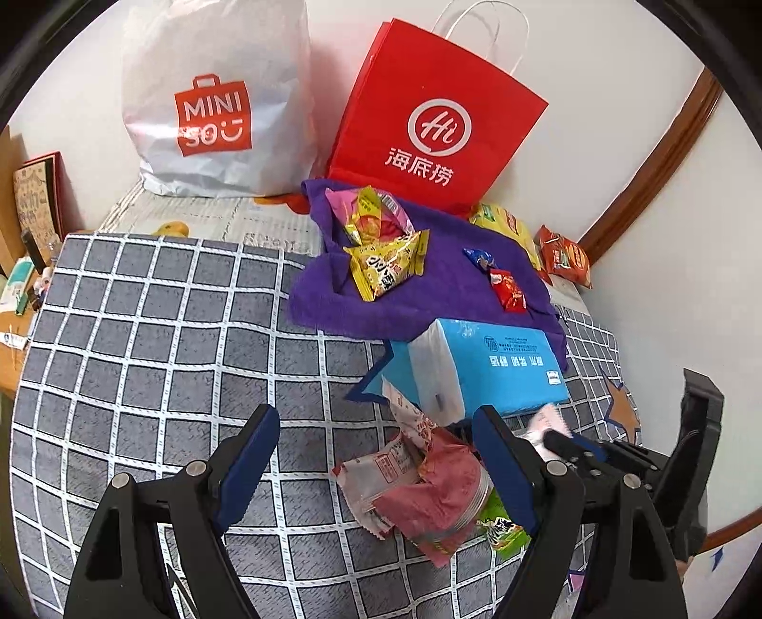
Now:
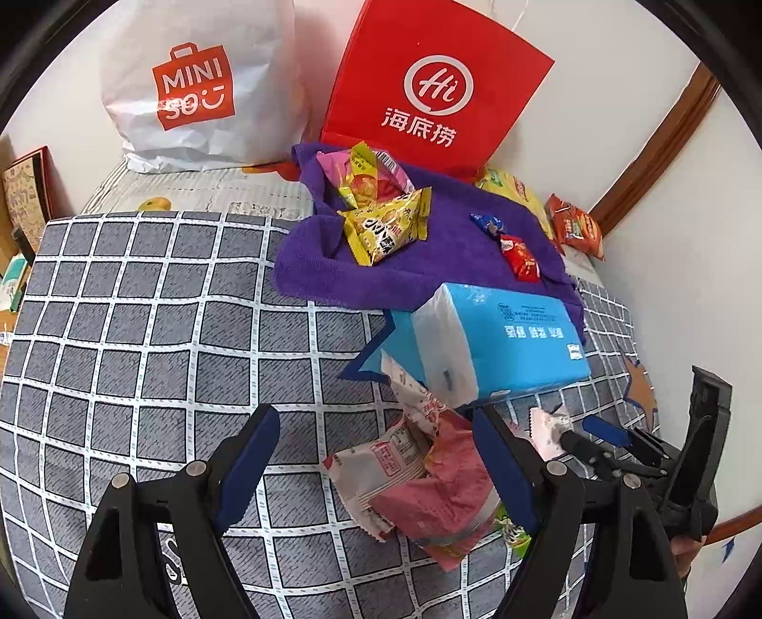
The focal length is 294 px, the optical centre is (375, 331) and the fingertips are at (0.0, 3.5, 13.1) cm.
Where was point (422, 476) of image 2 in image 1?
[417, 482]
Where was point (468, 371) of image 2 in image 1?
[456, 395]
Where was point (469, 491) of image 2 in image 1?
[456, 494]
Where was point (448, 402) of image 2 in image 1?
[439, 421]
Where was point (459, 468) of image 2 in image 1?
[448, 475]
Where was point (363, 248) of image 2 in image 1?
[367, 284]
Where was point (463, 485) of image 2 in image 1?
[451, 490]
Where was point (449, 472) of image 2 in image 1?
[440, 478]
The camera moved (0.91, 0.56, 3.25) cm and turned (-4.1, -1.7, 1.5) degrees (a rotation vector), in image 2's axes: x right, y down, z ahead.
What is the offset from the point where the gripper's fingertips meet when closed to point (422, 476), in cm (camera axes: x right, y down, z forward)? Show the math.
Same point in image 1: (417, 482)
Lens distortion: too large to triangulate
Depth: about 16.7 cm
Right of the camera: about 3.0 cm
Down from the camera: about 9.1 cm
Offset = (right, down, depth) - fingertips = (3.0, 9.1, 16.7) - (0.0, 3.5, 13.1) = (3.0, 5.6, 3.6) cm
Between the fingers? no
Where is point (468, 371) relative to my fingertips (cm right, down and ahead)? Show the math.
Same point in image 1: (456, 395)
Lens distortion: small
Without the rotation = (456, 395) rotated by (4.1, 1.7, -1.5) degrees = (466, 371)
Shift in x = 466 - 468 = -2 px, too small to triangulate
Depth: about 17.8 cm
Right of the camera: about 5.9 cm
Down from the camera: about 2.6 cm
Offset = (right, down, depth) - fingertips = (5.9, 2.6, 17.8) - (0.0, 3.5, 13.1) = (5.9, -0.9, 4.7) cm
Between the fingers? no
